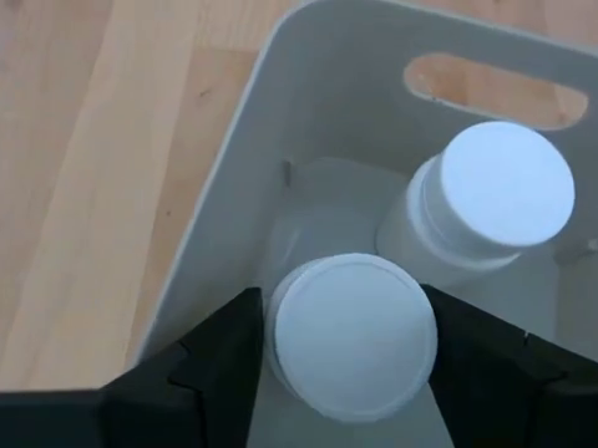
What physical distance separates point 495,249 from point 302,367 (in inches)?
2.15

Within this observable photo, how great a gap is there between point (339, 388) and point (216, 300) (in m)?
0.053

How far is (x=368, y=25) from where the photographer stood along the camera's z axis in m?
0.121

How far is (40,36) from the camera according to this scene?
0.205m

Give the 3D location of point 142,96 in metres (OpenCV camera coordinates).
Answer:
(-0.076, -0.062, 0.196)

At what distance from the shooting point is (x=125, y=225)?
6.83 inches

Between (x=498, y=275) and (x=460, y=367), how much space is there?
0.106m

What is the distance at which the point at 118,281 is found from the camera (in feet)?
0.542

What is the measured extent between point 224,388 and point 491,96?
0.653ft

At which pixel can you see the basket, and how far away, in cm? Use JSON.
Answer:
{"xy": [270, 113], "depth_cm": 12.9}

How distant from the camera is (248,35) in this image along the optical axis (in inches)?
8.30

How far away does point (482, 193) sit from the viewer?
99 millimetres

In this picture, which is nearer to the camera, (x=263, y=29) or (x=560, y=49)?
(x=560, y=49)

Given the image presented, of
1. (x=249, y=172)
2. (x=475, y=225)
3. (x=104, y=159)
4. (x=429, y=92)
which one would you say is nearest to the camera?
(x=475, y=225)

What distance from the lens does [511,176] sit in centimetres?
10.1

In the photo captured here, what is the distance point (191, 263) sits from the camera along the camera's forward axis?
10.0cm

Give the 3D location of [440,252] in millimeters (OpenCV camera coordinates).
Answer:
(39, 8, 111)

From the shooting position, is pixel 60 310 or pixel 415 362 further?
pixel 60 310
